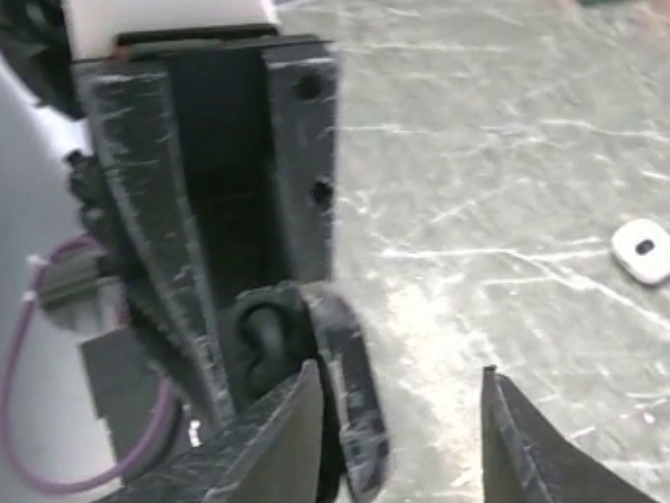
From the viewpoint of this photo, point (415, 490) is 53.3 cm away.
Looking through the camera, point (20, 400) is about 58.8 cm away.
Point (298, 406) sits 12.8 cm from the camera.
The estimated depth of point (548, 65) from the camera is 73.3 cm.
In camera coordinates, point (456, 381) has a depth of 57.2 cm.
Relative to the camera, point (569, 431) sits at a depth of 54.5 cm.
